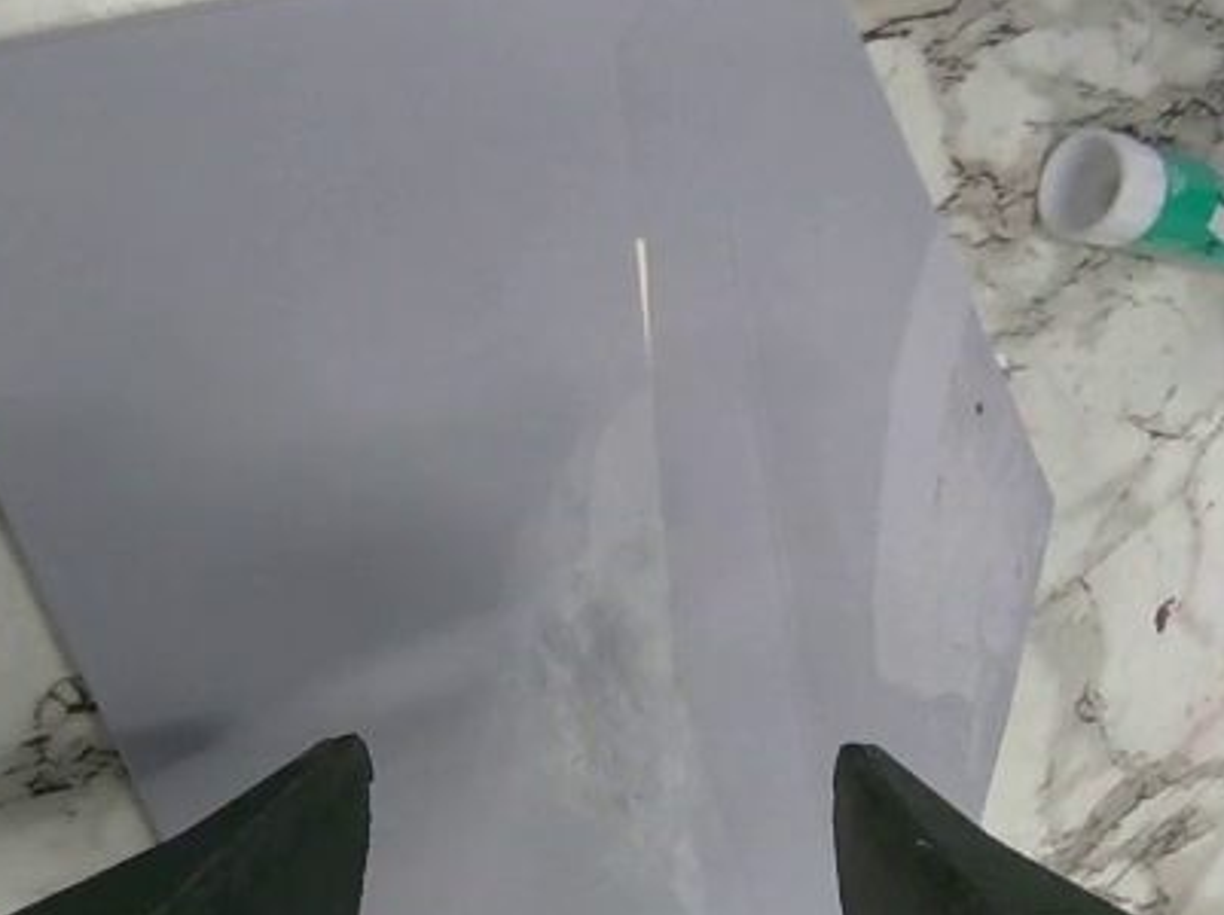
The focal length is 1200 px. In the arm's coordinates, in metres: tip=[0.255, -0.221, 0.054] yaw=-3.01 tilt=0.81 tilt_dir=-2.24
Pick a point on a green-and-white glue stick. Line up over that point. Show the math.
Green-and-white glue stick: at (1115, 190)
Going straight down, the gripper lands at: (449, 674)
Gap right in the image ≈ 0.129 m
Gap up in the image ≈ 0.069 m
Image right, in the arm's axes = (cos(yaw), sin(yaw)) = (cos(-3.01), sin(-3.01)) = (-0.991, -0.131)
Image up, in the arm's axes = (-sin(yaw), cos(yaw)) = (0.131, -0.991)
Move = gap right * image right + gap up * image up = 0.129 * (-0.991, -0.131) + 0.069 * (0.131, -0.991) = (-0.119, -0.085) m
New position = tip + move = (0.255, -0.221) + (-0.119, -0.085) = (0.136, -0.306) m
Length of the move = sqrt((-0.119)^2 + (-0.085)^2) = 0.146 m
Lined up before the move (within 0.02 m)? 0.146 >= 0.02, so no
